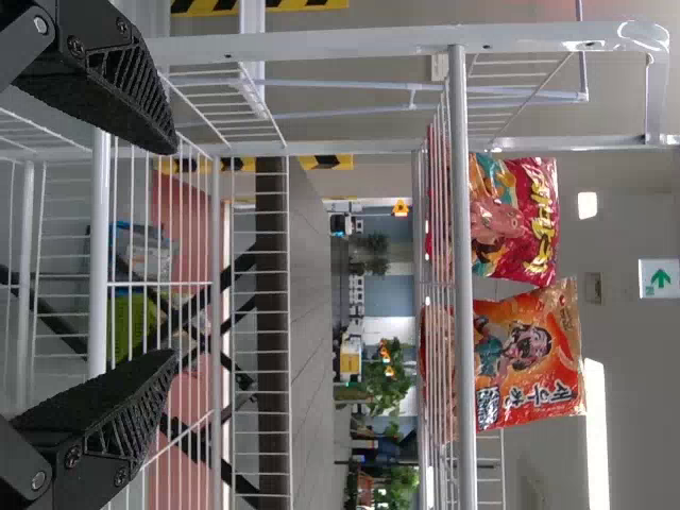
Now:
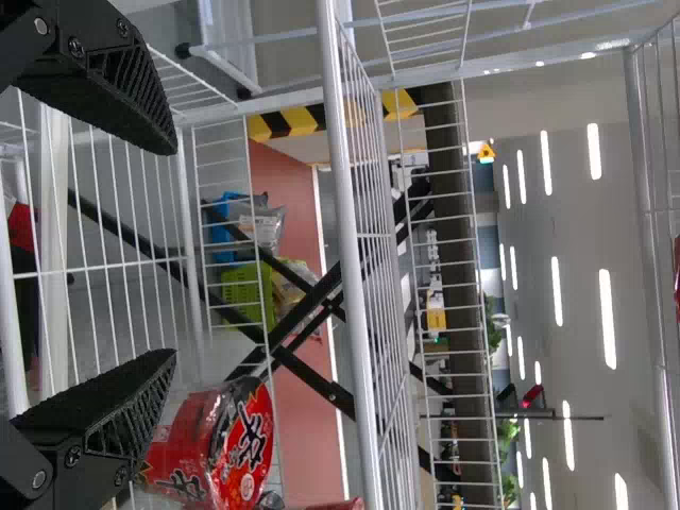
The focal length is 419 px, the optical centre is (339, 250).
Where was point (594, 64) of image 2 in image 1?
hidden
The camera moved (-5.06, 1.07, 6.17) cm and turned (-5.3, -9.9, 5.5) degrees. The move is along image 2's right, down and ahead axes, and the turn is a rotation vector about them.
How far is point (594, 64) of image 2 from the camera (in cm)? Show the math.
Match in image 1: hidden, so can't triangulate
Depth ~ 130.3 cm
